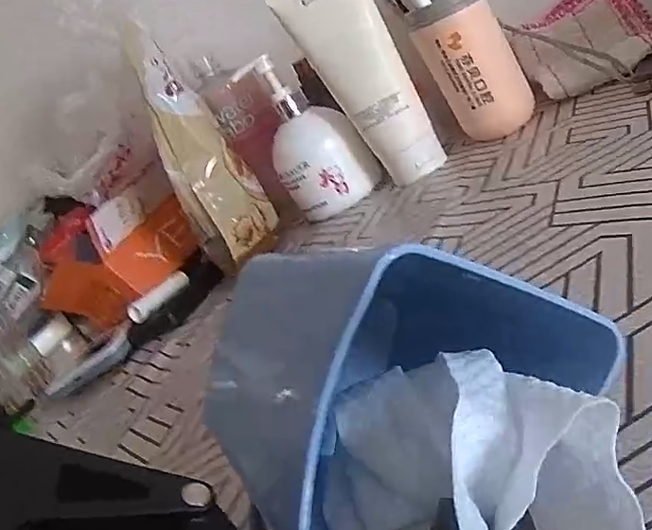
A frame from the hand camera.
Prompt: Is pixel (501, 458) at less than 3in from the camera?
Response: no

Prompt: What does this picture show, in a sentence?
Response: It shows a blue open container with white wipes or tissues inside, on a patterned surface crowded with toiletry bottles and other small items.

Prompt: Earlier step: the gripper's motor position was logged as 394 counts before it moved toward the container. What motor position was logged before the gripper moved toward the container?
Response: The logged motor position was 394 counts.

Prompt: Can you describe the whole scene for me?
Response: A blue open container holding crumpled white sheets sits in the foreground on a greyish surface with a dark geometric line pattern. Behind it are a pump bottle, a white tube, a peach-coloured bottle and a yellowish pouch, with a jumble of orange packaging and other small items to the left. A black piece, probably part of the gripper, shows at the lower left.

